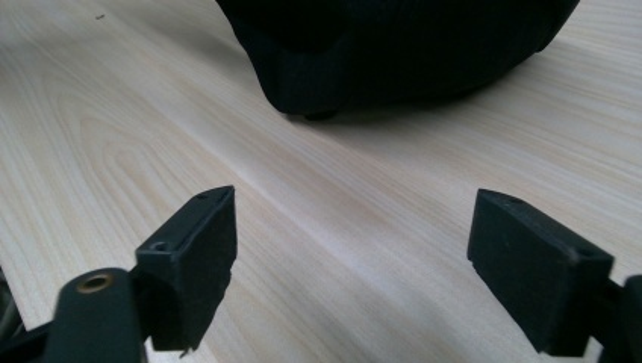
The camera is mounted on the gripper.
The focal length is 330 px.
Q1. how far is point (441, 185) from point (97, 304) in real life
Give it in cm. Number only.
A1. 13.7

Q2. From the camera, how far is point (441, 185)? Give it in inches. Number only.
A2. 6.0

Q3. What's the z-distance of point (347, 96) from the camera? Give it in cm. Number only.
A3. 15.9

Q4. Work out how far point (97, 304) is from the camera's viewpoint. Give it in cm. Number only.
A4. 5.4

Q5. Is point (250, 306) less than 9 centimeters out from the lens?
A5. no

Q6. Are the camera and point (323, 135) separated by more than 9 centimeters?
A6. yes

